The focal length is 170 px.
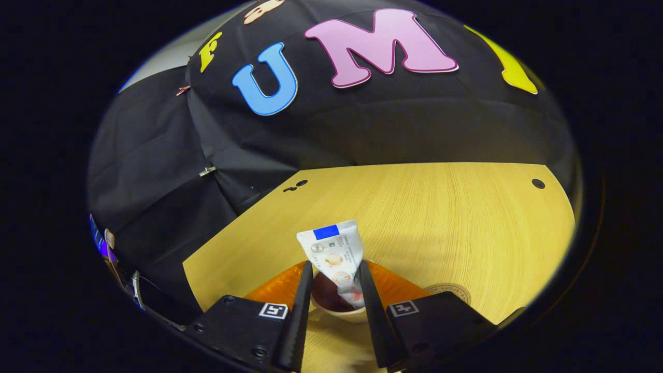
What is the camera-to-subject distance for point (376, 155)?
1.791 ft

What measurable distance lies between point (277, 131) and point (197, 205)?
27.48 inches

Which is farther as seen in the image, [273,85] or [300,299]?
[273,85]

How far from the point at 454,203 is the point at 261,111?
73.5cm

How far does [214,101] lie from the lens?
1.963 feet

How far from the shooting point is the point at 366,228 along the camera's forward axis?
31.3 cm

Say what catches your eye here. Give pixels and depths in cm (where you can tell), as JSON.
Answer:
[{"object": "cup", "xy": [336, 310]}, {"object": "toothpaste", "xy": [335, 255], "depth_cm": 12.1}]

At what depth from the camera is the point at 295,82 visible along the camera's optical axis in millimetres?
440

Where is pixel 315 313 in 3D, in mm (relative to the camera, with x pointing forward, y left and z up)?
(170, 23, -189)

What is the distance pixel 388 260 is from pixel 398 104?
0.432 metres

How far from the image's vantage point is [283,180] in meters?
0.762

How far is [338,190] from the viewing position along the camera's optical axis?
0.488 meters

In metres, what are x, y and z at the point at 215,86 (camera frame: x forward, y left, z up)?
(0.523, 0.604, 0.617)

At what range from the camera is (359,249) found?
0.124 metres

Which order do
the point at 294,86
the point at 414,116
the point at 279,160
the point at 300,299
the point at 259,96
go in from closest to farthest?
1. the point at 300,299
2. the point at 414,116
3. the point at 294,86
4. the point at 259,96
5. the point at 279,160

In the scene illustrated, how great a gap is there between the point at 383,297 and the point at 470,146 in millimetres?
510

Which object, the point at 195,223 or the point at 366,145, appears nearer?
the point at 366,145

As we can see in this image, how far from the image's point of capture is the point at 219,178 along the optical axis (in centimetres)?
80.2
